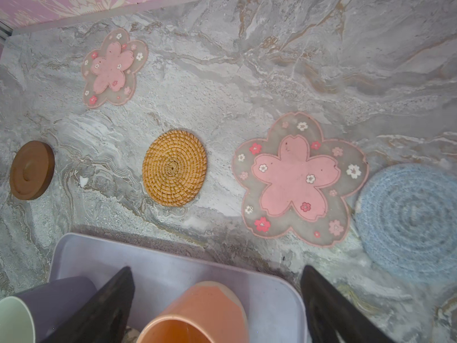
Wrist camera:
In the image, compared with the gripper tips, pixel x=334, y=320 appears lower.
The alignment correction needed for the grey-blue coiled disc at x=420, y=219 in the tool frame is 20.7 centimetres right and 4.2 centimetres down.
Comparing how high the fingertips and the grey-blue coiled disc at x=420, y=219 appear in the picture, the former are lower.
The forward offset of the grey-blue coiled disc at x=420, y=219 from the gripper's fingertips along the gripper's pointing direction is 9.1 centimetres.
